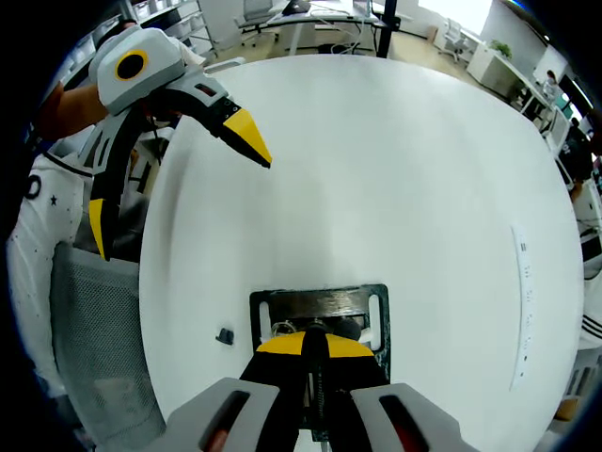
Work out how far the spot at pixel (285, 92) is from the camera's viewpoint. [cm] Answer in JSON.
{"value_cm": 27.7}

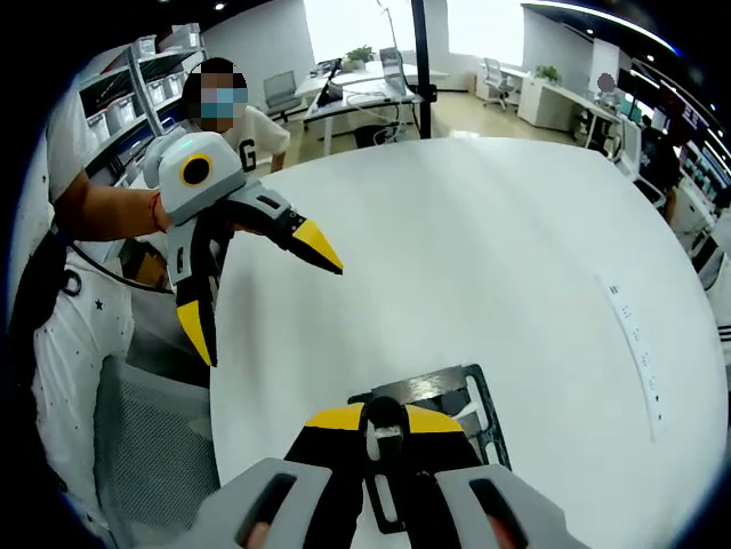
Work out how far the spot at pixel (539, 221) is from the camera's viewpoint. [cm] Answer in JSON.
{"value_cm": 32.9}

